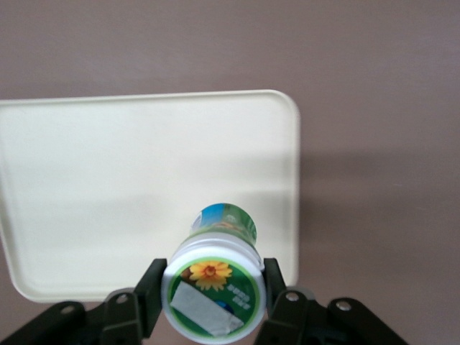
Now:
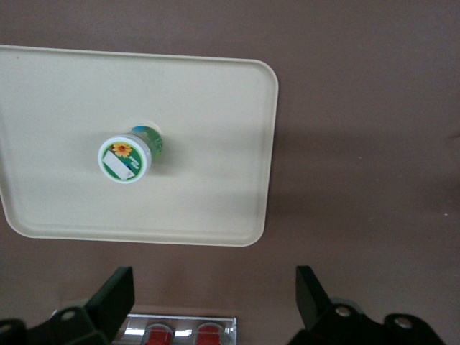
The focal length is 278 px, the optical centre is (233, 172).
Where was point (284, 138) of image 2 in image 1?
[309, 170]
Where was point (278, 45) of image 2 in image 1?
[293, 72]
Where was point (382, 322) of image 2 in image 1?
on the gripper
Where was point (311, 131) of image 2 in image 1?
[338, 159]
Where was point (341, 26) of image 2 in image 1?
[359, 46]
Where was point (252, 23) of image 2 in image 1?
[263, 52]
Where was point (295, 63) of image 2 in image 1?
[313, 89]
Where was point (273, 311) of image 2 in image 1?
out of view
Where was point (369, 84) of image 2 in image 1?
[397, 103]
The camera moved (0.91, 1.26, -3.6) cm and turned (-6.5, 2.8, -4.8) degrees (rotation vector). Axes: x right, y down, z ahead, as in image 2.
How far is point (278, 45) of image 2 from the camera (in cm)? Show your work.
In image 1: (293, 72)
Lens distortion: small
With the camera's turn undone = (293, 72) rotated by (6.5, -2.8, 4.8) degrees = (291, 41)
Disparity in x = 291 - 278 = 13 px
Pixels from centre = 291 - 233 = 58 px
Depth = (focal length · move right - pixels from centre · move ahead) / disparity = (278 · 0.91 - 58 · (-3.6)) / 13 = (252.98 - (-208.8)) / 13 = 461.78 / 13 = 35.5 cm
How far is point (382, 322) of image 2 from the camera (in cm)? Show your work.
In image 1: it moves with the camera, so can't triangulate
Depth ≈ 49.6 cm
